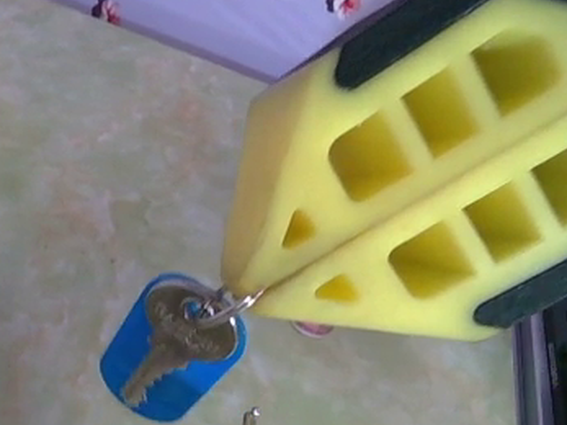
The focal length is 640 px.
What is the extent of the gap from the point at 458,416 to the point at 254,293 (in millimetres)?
322

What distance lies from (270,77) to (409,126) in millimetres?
649

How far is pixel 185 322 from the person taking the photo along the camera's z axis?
0.110 meters

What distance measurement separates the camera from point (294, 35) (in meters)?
0.702

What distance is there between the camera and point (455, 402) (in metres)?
0.390

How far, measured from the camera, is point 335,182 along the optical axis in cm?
9.5

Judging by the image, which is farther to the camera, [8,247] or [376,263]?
[8,247]

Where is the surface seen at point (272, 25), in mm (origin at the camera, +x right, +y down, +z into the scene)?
(-13, -198, 702)

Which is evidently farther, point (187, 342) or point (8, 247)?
point (8, 247)

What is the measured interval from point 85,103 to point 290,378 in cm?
30.7

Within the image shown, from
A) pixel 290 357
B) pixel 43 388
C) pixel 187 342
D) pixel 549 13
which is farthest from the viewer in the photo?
pixel 290 357

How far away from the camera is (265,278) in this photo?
0.098m

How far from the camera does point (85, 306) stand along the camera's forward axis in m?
0.360

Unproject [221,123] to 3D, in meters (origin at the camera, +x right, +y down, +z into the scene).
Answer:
(-0.056, -0.079, 0.581)

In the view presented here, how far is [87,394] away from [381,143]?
0.870ft

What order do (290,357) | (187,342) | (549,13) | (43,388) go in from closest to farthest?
(549,13) → (187,342) → (43,388) → (290,357)

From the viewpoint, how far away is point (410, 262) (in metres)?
0.107

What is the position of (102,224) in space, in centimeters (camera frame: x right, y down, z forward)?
(-12.1, 0.8, 42.3)

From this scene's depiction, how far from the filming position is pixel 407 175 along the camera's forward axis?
0.312ft

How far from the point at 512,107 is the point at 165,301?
63mm

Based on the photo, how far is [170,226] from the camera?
443mm

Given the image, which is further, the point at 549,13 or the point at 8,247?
the point at 8,247

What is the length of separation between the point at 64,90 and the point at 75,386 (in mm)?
311
